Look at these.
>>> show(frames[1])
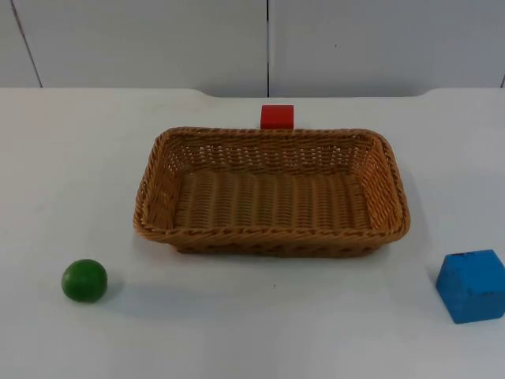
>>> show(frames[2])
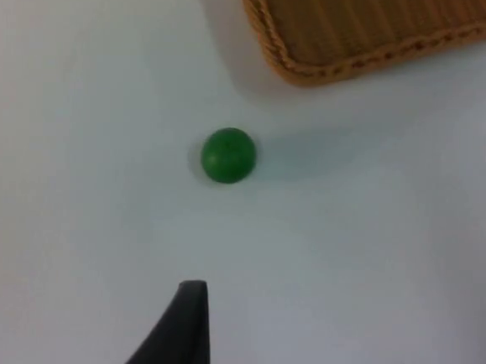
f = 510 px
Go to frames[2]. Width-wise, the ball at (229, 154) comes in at 4.2 cm.
